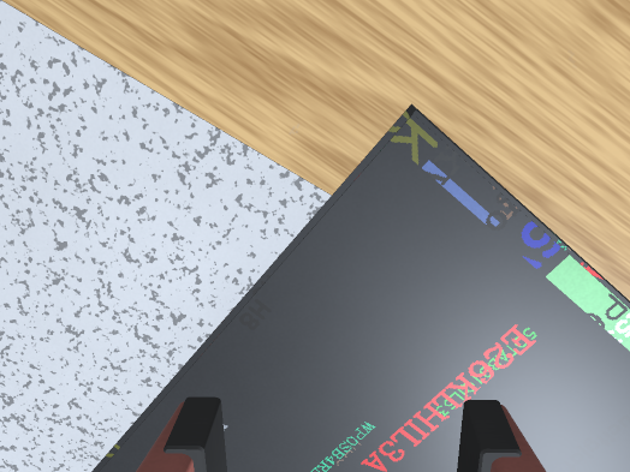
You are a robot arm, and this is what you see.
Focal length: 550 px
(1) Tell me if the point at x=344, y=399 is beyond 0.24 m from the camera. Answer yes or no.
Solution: No.
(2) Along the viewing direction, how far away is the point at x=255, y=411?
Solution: 0.146 m.
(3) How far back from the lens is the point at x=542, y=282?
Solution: 0.127 m.
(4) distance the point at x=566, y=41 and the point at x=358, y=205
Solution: 0.061 m.
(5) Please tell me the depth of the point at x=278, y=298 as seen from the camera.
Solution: 0.135 m.
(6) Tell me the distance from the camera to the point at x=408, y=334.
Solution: 0.135 m.
